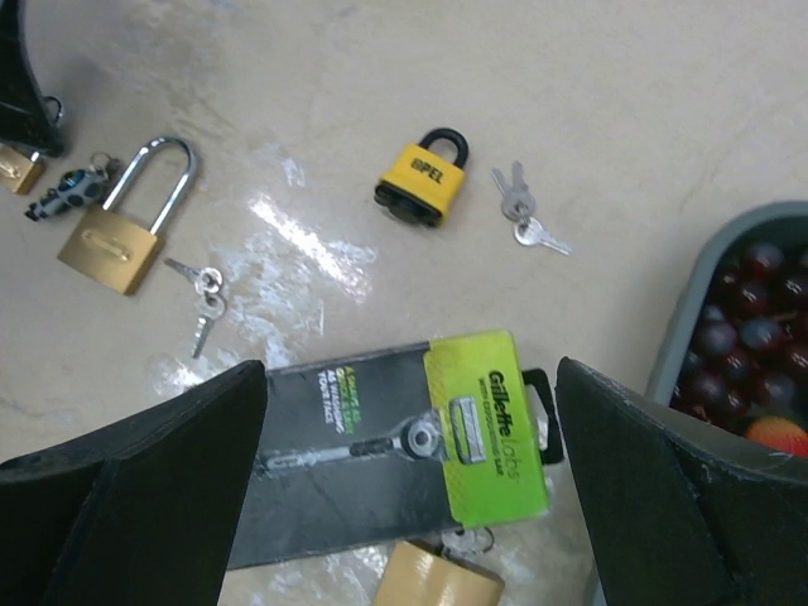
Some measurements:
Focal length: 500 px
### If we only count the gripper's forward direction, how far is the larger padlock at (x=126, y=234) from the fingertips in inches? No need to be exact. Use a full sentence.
Measured along the approach axis, the fingertips are short of the larger padlock at (x=126, y=234) by 7 inches.

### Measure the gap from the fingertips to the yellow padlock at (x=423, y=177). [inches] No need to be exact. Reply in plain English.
Straight-line range from the fingertips to the yellow padlock at (x=423, y=177): 8 inches.

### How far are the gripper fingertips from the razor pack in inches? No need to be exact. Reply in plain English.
Straight-line range from the fingertips to the razor pack: 5 inches.

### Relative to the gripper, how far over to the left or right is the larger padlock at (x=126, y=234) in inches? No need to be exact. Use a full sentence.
The lateral offset of the larger padlock at (x=126, y=234) from the gripper fingertips is 8 inches to the left.

